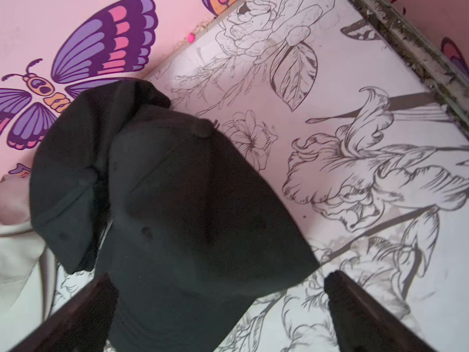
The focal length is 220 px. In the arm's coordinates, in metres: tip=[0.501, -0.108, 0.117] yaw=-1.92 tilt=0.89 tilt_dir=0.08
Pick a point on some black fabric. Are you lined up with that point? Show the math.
Black fabric: at (206, 245)
Where the gripper would land, going straight down: (249, 274)
Error right in the image: about -0.021 m
Error up in the image: about 0.015 m
Image right, in the arm's axes = (cos(yaw), sin(yaw)) = (cos(-1.92), sin(-1.92)) = (-0.342, -0.940)
Image up, in the arm's axes = (-sin(yaw), cos(yaw)) = (0.940, -0.342)
Move = error right * image right + error up * image up = -0.021 * (-0.342, -0.940) + 0.015 * (0.940, -0.342) = (0.021, 0.015) m
New position = tip + move = (0.501, -0.108) + (0.021, 0.015) = (0.522, -0.093) m
Length of the move = sqrt(0.021^2 + 0.015^2) = 0.026 m
Lined up (within 0.02 m)? 0.026 >= 0.02, so no
